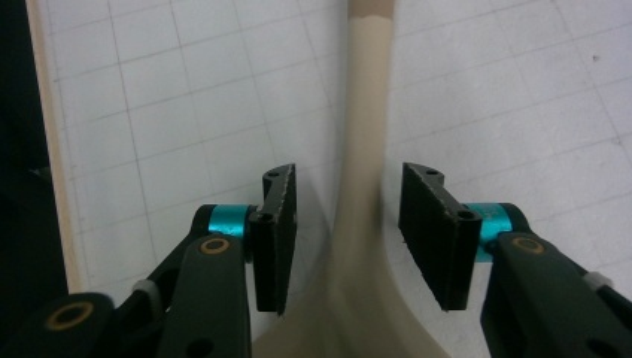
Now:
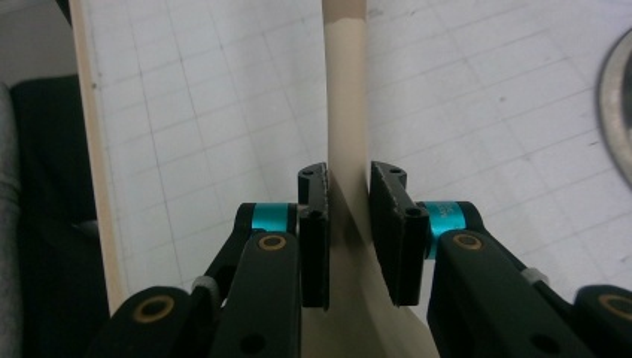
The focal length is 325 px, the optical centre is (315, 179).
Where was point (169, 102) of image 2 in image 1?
[146, 21]
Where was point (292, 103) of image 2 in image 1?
[315, 38]
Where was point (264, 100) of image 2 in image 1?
[276, 31]
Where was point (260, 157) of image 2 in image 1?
[267, 109]
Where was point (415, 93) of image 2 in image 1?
[480, 39]
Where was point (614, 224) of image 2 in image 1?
out of view
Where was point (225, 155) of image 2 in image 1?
[221, 103]
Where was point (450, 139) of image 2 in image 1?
[521, 107]
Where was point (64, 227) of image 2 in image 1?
[23, 171]
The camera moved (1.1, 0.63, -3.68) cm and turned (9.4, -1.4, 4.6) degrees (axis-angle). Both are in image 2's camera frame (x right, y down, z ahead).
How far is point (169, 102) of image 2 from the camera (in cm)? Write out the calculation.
Match in image 1: (146, 21)
Lens distortion: small
Without the rotation = (146, 21) rotated by (-9.4, 1.4, -4.6) degrees = (156, 96)
Disparity in x = 156 - 169 = -13 px
Pixels from centre = 156 - 315 = -159 px
Depth = (focal length · move right - pixels from centre · move ahead) / disparity = (325 · 1.1 - (-159) · (-3.68)) / (-13) = (357.5 - 585.12) / (-13) = -227.62 / (-13) = 17.5 cm
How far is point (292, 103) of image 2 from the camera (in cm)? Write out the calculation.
Match in image 1: (315, 38)
Lens distortion: small
Without the rotation = (315, 38) rotated by (-9.4, 1.4, -4.6) degrees = (314, 98)
Disparity in x = 314 - 292 = 22 px
Pixels from centre = 314 - 315 = -1 px
Depth = (focal length · move right - pixels from centre · move ahead) / disparity = (325 · 1.1 - (-1) · (-3.68)) / 22 = (357.5 - 3.68) / 22 = 353.82 / 22 = 16.1 cm
